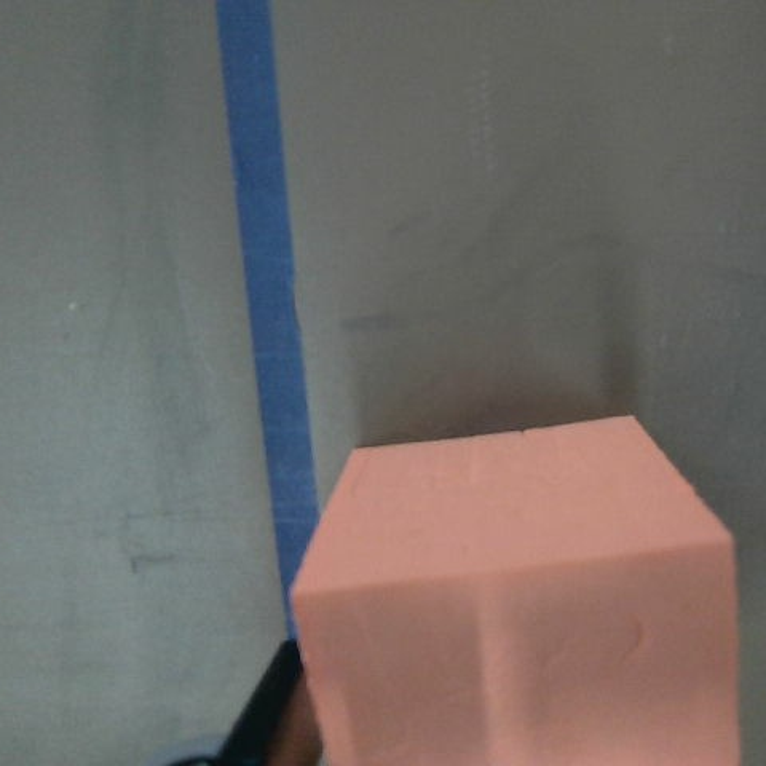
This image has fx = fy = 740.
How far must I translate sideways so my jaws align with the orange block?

Roughly 0.3 in to the left for the orange block.

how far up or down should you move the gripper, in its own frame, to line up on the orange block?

1.4 in up relative to the gripper axis.

